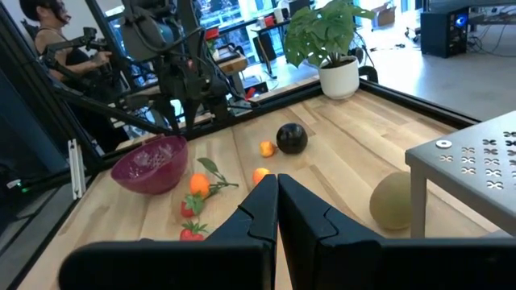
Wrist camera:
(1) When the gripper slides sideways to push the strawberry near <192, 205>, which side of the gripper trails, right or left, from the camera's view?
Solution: right
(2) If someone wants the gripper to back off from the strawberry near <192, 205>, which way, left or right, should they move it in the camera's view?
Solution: right
